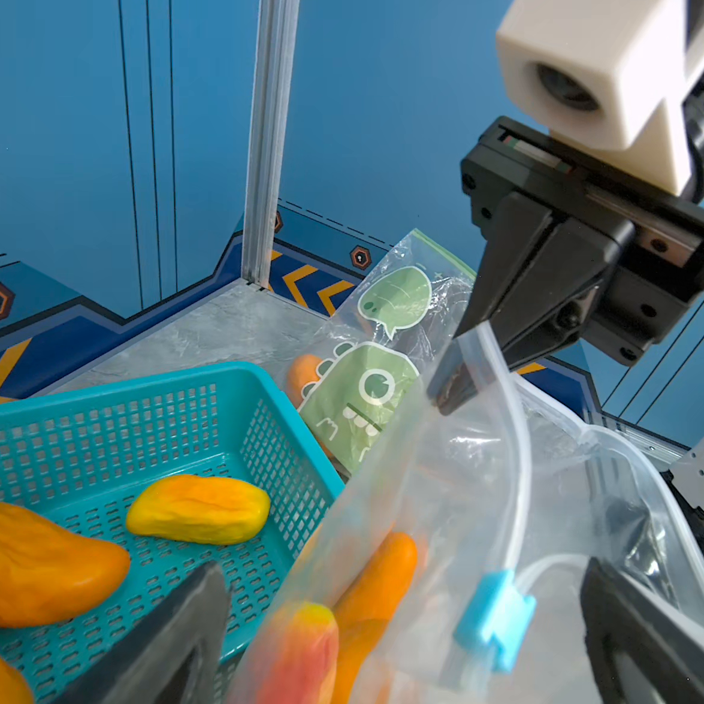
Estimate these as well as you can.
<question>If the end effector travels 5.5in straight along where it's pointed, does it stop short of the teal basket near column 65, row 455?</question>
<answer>yes</answer>
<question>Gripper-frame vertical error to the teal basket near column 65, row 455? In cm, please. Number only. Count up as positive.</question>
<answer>-15.9</answer>
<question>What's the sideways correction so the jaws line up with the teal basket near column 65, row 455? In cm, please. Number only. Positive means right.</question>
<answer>-31.4</answer>
